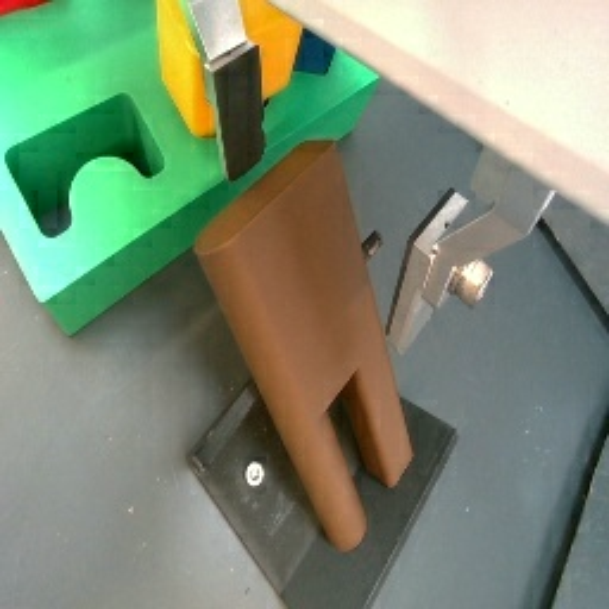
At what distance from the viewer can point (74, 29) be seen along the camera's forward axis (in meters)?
0.19

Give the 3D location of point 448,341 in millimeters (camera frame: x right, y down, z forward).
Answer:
(116, 21, 284)

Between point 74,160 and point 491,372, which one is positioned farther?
point 491,372

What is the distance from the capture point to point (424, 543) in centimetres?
24.2

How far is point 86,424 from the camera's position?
196 millimetres

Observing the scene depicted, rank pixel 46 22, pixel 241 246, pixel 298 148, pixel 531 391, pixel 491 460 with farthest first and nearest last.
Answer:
pixel 531 391 → pixel 491 460 → pixel 46 22 → pixel 298 148 → pixel 241 246

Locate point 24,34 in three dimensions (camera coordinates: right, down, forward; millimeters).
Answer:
(-135, -100, 182)

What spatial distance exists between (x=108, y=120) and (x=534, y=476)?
13.46 inches

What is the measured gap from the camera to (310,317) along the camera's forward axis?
5.92 inches

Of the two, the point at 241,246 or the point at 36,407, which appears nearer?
the point at 241,246

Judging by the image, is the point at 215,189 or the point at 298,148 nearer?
the point at 298,148

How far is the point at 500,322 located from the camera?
305mm

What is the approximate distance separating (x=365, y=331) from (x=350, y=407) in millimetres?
41

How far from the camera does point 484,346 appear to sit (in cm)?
29.4

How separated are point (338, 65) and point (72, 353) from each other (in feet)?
0.67

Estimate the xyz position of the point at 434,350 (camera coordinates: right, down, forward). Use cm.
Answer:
(10.2, 2.6, 27.8)

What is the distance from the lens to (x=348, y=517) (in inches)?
7.59

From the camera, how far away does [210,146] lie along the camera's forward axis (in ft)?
0.65

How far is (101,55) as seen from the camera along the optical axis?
19.1cm

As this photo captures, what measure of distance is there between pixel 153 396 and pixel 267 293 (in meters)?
0.11

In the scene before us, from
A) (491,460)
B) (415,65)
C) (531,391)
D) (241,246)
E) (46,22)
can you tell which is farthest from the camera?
(531,391)

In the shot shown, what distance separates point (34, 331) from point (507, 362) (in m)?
0.33

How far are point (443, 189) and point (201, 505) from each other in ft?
0.87
